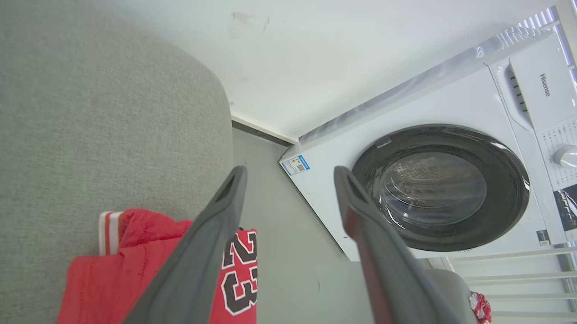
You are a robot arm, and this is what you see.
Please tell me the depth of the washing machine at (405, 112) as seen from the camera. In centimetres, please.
Around 53.2 centimetres.
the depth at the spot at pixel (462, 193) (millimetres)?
I'd estimate 605 millimetres.
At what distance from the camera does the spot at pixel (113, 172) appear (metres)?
About 0.209 metres from the camera.
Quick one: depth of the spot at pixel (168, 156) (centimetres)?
Depth: 25.8 centimetres.
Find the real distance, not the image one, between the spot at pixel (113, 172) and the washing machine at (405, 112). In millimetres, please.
They're about 574 millimetres apart.
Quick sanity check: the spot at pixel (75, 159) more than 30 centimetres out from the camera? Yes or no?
no
